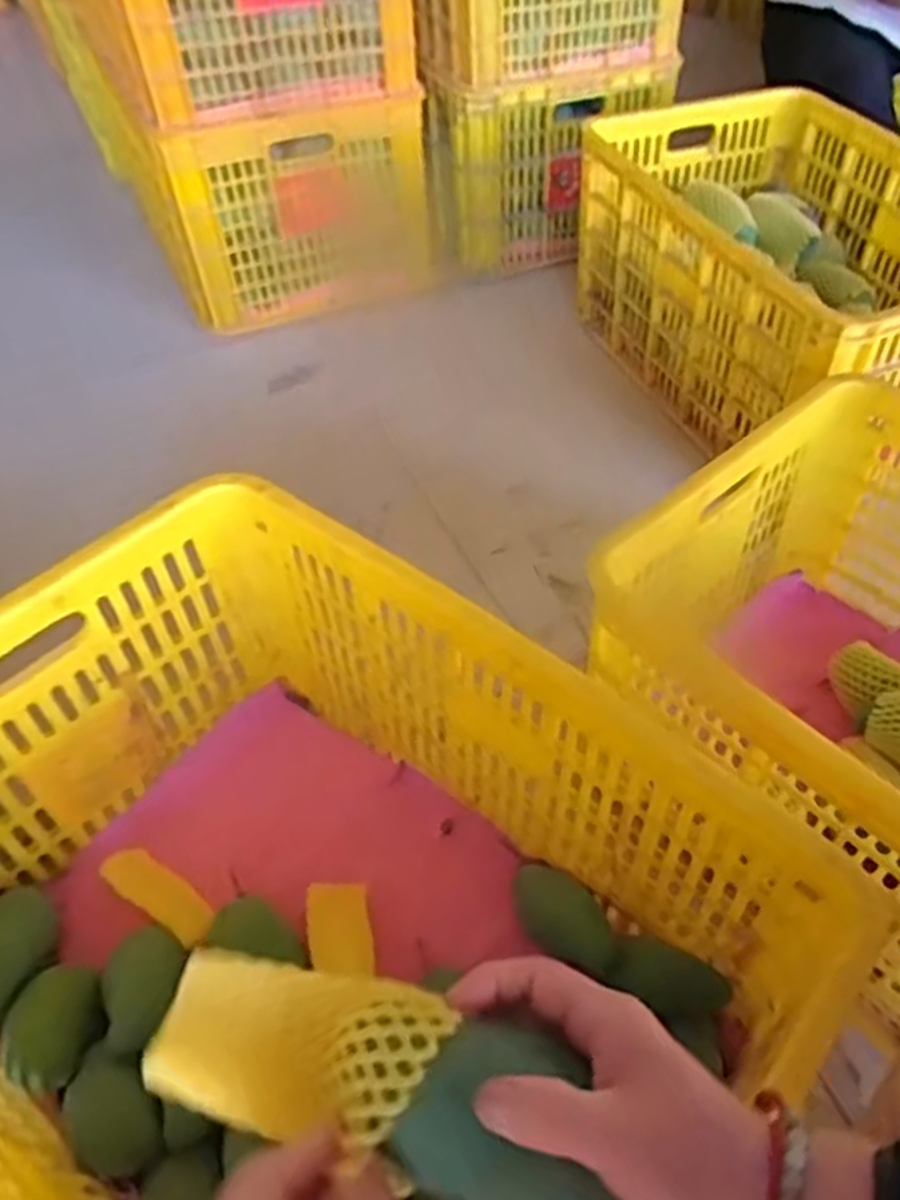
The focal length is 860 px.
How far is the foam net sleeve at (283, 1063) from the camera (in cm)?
34.3
